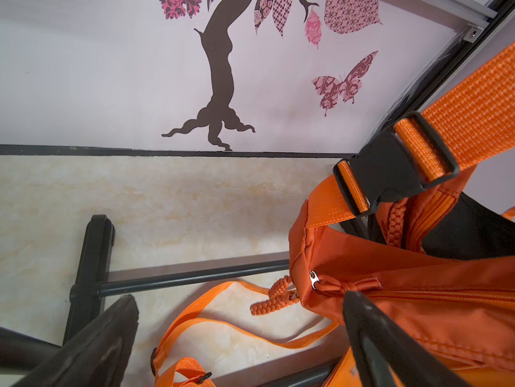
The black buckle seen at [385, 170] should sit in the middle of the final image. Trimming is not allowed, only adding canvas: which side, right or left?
right
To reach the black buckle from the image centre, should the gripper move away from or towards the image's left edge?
away from
